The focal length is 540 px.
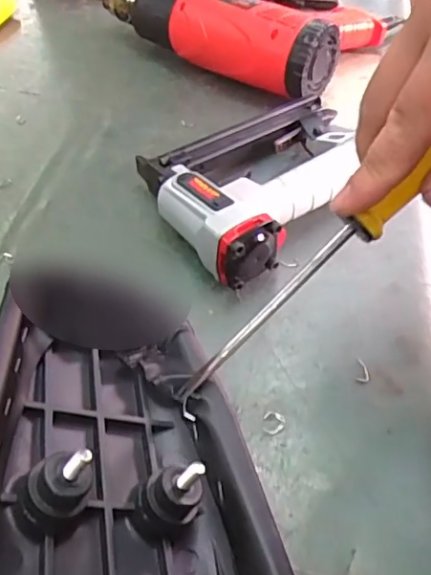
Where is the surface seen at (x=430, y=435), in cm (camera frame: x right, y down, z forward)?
(11.8, 8.1, 30.1)

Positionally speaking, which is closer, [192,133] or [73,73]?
[192,133]

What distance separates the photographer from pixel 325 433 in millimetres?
297

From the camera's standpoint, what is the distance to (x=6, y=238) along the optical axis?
0.390m

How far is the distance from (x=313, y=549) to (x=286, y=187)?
23.2cm

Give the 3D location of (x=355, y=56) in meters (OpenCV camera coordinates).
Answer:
(0.152, -0.250, 0.582)

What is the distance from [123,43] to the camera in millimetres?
603

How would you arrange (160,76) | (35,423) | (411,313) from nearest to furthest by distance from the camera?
(35,423) < (411,313) < (160,76)

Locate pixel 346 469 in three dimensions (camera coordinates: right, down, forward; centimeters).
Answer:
(6.9, 9.5, 28.6)

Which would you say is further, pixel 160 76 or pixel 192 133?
pixel 160 76

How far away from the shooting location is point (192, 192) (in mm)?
357

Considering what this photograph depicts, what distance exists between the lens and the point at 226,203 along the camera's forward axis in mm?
348

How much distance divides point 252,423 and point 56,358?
113 mm

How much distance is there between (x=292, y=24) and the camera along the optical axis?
47.4 cm

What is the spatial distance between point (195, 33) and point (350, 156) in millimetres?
222

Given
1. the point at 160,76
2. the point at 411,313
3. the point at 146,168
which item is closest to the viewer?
the point at 411,313

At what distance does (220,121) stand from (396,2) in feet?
1.210

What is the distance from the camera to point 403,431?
0.986 ft

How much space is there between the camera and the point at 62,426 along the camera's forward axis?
0.237 m

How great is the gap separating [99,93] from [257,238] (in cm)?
28.9

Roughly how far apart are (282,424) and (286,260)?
125mm

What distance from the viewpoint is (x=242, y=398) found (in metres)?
0.311

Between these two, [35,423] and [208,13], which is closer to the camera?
[35,423]
